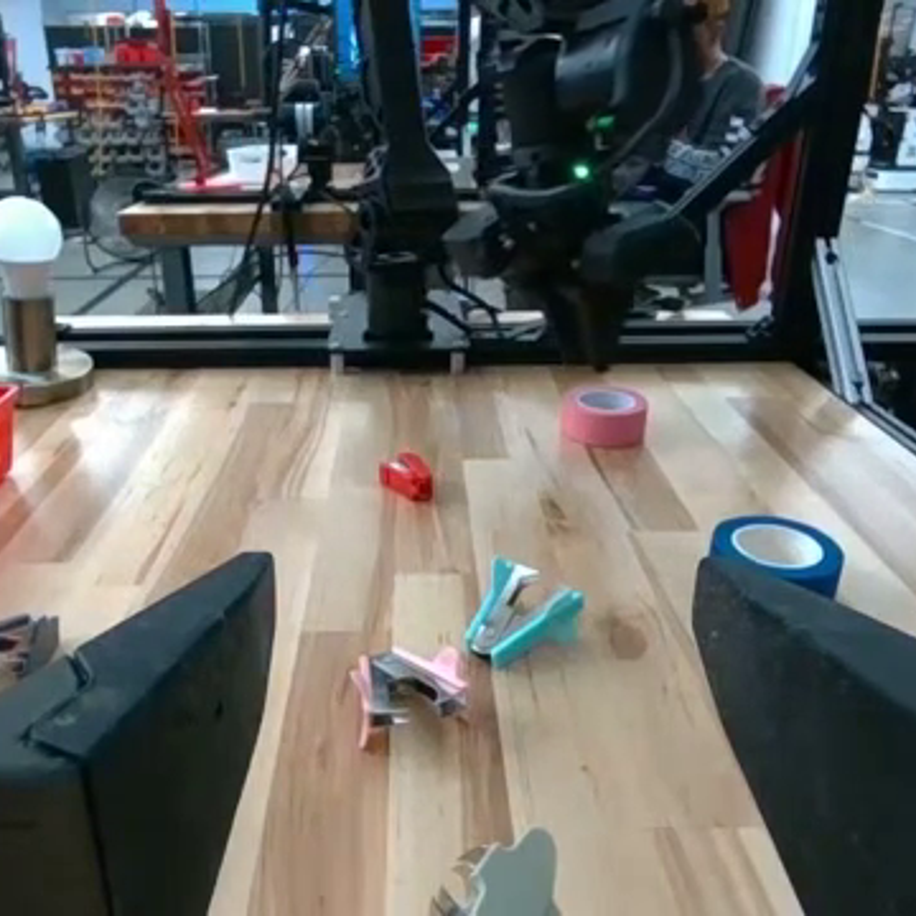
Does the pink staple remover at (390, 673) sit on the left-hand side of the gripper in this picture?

yes

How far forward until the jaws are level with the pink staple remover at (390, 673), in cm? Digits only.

20.0

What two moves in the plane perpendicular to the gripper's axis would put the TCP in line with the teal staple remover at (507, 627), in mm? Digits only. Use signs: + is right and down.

33, 149

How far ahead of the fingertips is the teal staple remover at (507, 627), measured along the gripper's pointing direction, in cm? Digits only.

24.5

